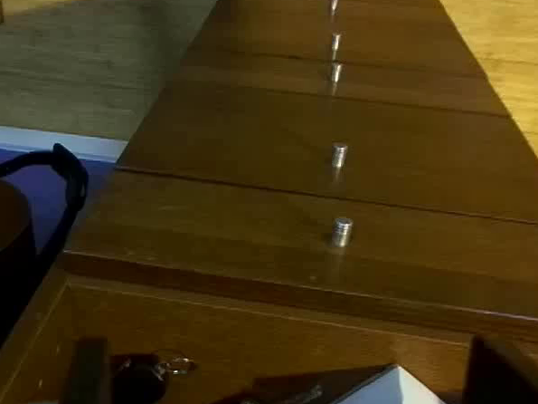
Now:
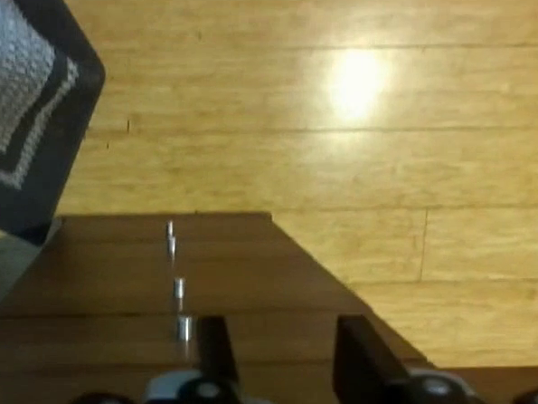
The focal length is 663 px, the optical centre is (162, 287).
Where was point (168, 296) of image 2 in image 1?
[326, 50]
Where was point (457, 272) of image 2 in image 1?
out of view
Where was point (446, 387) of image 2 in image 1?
on the gripper
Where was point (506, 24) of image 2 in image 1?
out of view
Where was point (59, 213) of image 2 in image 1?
out of view
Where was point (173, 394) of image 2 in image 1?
on the gripper
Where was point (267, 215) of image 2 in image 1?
out of view
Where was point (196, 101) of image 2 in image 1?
out of view
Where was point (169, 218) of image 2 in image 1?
out of view
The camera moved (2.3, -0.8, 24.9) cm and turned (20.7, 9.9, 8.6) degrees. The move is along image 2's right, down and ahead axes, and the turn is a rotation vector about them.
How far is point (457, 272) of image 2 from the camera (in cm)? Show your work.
Match in image 1: out of view, so can't triangulate
Estimated depth ≈ 121.2 cm
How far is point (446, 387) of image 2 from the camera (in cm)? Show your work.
Match in image 1: it moves with the camera, so can't triangulate
Estimated depth ≈ 12.6 cm
